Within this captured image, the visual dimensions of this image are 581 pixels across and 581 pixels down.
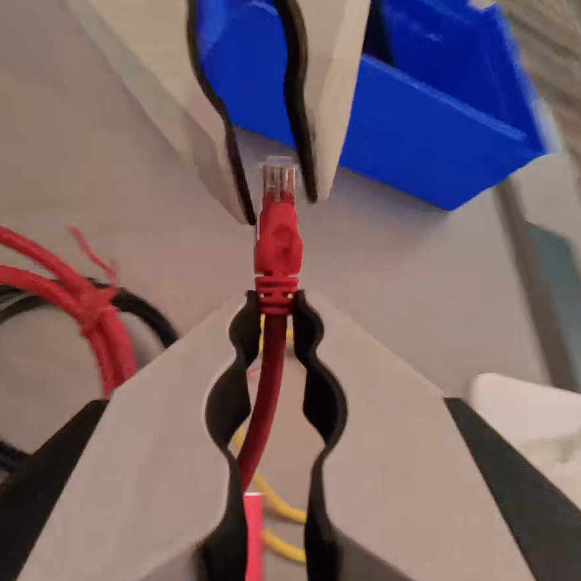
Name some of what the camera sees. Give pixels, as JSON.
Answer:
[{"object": "clear plug", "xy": [278, 181]}]

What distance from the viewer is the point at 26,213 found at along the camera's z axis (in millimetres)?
310

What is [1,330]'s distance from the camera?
0.881 ft

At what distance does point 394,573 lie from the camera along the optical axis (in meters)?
0.063

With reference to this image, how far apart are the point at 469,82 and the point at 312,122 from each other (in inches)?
20.22

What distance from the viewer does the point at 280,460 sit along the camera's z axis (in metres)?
0.309

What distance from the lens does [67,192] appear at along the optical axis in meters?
0.331

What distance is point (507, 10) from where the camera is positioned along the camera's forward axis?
10.661ft

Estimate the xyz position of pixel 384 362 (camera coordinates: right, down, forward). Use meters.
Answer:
(0.018, 0.015, 0.104)

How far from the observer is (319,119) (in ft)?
0.405

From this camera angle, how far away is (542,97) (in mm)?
2813

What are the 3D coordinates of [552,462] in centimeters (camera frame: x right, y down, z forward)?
(21.2, 14.3, 42.1)
